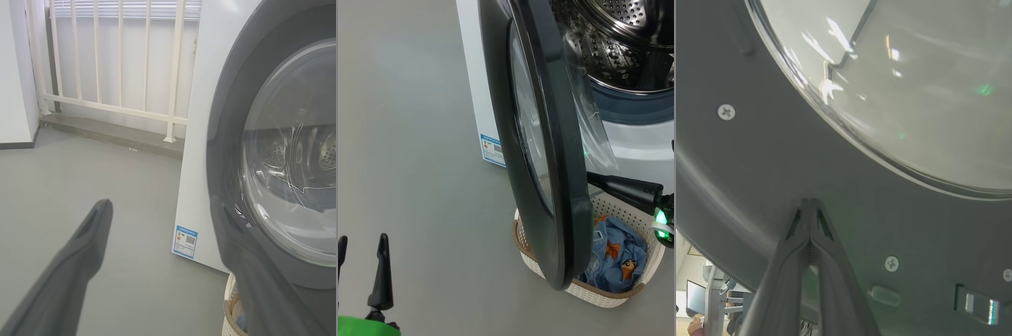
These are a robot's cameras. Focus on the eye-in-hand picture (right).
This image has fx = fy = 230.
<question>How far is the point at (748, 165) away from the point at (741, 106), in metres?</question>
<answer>0.027 m.</answer>
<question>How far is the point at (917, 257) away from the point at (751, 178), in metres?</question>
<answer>0.091 m.</answer>
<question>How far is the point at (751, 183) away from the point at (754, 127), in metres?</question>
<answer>0.025 m.</answer>
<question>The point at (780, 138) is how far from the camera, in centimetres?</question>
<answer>10.2 cm.</answer>
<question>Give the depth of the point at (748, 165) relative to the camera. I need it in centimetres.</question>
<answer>9.5 cm.</answer>
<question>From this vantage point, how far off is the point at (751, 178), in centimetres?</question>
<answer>9.5 cm.</answer>
